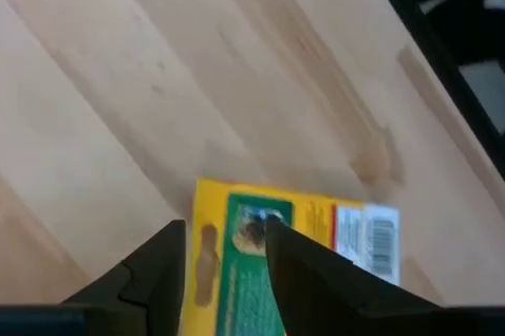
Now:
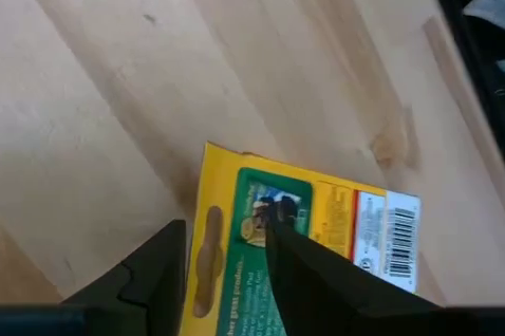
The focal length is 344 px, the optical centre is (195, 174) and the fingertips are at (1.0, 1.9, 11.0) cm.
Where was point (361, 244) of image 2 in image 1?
[342, 250]
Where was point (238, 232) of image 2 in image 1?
[230, 243]
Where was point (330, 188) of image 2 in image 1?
[309, 205]
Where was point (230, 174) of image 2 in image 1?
[221, 199]
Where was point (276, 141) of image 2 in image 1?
[261, 166]
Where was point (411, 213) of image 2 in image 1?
[389, 223]
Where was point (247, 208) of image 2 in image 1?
[237, 224]
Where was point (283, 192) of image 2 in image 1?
[268, 211]
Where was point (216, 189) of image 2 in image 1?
[208, 211]
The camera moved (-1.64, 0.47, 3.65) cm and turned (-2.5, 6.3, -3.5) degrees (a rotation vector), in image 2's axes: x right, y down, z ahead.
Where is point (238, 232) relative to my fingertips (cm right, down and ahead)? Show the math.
Same point in image 1: (230, 243)
Lens distortion: small
Corrected for the turn = (230, 243) rotated by (2.5, -6.3, 3.5) degrees = (188, 228)
Shift in x = 188 − 238 = -50 px
Pixels from centre = 188 − 195 = -7 px
Depth = (focal length × move right − pixels from centre × move ahead) ÷ shift = (344 × (-1.64) − (-7) × 3.65) ÷ (-50) = (-564.16 − (-25.55)) ÷ (-50) = -538.61 ÷ (-50) = 10.8 cm
Right of the camera = (x − centre x) × depth ÷ focal length = (238 − 195) × 10.8 ÷ 344 = 1.4 cm
Down from the camera = (y − centre y) × depth ÷ focal length = (232 − 174) × 10.8 ÷ 344 = 1.8 cm
Offset = (right, down, depth) − fingertips = (1.4, 1.8, 10.8) − (1.0, 1.9, 11.0) = (0.4, -0.1, -0.2) cm
Between the fingers? yes
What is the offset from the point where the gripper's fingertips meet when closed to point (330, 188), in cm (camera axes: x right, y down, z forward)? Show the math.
Same point in image 1: (309, 205)
Lens distortion: small
Corrected for the turn = (309, 205) rotated by (2.5, -6.3, 3.5) degrees = (266, 195)
Shift in x = 266 − 330 = -64 px
Pixels from centre = 266 − 195 = 71 px
Depth = (focal length × move right − pixels from centre × move ahead) ÷ shift = (344 × (-1.64) − 71 × 3.65) ÷ (-64) = (-564.16 − 259.15) ÷ (-64) = -823.31 ÷ (-64) = 12.9 cm
Right of the camera = (x − centre x) × depth ÷ focal length = (330 − 195) × 12.9 ÷ 344 = 5.1 cm
Down from the camera = (y − centre y) × depth ÷ focal length = (188 − 174) × 12.9 ÷ 344 = 0.5 cm
Offset = (right, down, depth) − fingertips = (5.1, 0.5, 12.9) − (1.0, 1.9, 11.0) = (4.1, -1.4, 1.9) cm
Between the fingers? no
